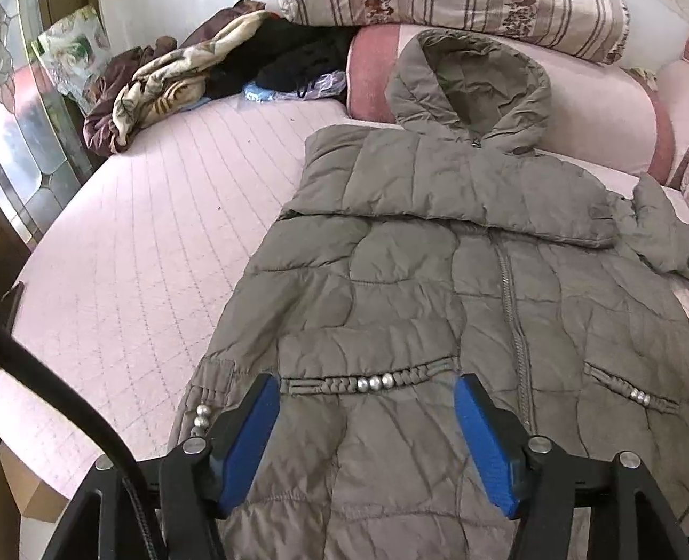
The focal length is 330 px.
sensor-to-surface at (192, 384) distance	23 centimetres
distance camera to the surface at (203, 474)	6 centimetres
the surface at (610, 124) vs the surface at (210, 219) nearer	the surface at (210, 219)
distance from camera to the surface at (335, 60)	64 centimetres
